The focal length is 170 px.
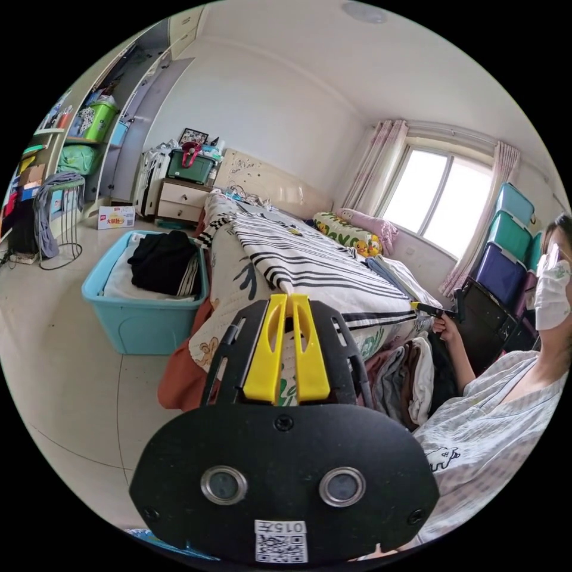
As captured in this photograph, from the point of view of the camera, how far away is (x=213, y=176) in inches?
83.09

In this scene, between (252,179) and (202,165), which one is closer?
(202,165)

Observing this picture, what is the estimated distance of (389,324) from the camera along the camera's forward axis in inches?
19.60

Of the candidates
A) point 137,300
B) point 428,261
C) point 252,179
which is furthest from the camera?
point 252,179

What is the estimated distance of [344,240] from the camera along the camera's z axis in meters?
2.270

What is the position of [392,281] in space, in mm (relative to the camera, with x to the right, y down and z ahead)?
(584, -58, 829)

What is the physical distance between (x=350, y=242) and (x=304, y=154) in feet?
7.191

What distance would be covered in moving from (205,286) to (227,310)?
37.9cm

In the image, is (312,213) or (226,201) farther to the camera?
(312,213)

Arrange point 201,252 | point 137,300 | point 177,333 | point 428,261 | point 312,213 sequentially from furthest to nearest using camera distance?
point 312,213
point 428,261
point 201,252
point 177,333
point 137,300

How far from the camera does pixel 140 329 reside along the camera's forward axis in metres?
0.467

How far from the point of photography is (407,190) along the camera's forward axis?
233.8 cm

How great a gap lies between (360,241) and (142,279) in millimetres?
2320

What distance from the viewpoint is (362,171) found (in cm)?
273.0

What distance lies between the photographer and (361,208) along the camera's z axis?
9.376 feet

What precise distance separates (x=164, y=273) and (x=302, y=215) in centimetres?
334.1

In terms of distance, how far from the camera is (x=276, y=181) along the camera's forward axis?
2798 millimetres

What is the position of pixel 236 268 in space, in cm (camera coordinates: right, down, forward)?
(-11.3, -5.2, 35.7)

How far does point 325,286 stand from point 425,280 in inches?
102.41

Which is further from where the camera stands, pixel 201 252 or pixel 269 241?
pixel 201 252

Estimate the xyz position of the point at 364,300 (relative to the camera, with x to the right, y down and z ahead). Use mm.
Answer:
(200, 21, 408)

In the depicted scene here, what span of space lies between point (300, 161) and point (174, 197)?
96.92 inches

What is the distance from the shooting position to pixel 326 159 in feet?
9.499
